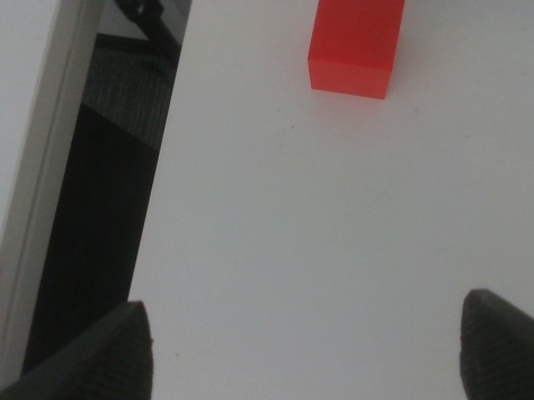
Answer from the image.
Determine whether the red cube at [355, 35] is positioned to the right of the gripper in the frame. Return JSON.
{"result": true}
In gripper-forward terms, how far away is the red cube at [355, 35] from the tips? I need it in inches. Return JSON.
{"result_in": 8.2}
